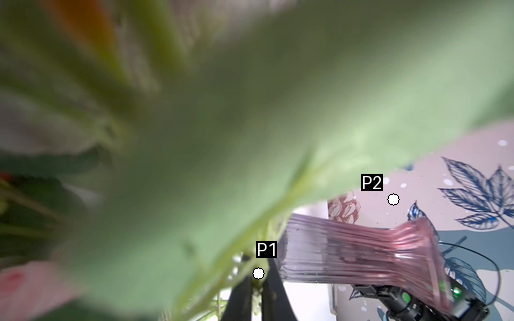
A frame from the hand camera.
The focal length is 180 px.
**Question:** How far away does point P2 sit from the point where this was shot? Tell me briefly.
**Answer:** About 62.1 cm.

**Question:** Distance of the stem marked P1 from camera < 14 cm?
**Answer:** Yes.

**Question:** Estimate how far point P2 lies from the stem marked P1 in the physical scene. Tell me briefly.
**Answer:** Around 72.6 cm, point to point.

